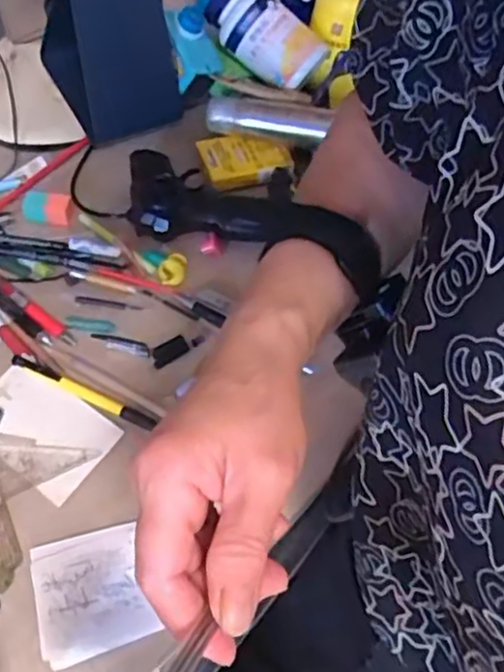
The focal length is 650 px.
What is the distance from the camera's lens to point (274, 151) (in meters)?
0.632

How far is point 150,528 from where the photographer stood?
245mm

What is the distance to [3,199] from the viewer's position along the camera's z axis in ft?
1.911

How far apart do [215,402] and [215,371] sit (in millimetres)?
21

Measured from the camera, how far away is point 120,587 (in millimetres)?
431

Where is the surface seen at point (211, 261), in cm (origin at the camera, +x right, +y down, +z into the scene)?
(-3.8, -6.7, 58.1)

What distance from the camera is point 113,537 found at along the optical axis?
44.9 cm

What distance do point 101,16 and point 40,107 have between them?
0.374 ft

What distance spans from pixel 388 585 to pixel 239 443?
5.03 inches

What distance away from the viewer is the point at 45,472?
462 mm

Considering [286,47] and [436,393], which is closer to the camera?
[436,393]

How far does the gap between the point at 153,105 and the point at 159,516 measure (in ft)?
1.657

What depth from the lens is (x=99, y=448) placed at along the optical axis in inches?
18.72

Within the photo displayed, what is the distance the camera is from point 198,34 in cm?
63.7

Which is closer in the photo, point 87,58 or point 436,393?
point 436,393

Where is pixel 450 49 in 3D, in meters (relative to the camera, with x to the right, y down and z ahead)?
(0.084, -0.124, 0.285)

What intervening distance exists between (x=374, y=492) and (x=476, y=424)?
4.27 inches

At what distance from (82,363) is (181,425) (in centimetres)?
27.8

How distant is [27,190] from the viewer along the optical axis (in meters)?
0.596

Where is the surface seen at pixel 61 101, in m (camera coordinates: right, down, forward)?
(-0.194, -0.238, 0.641)
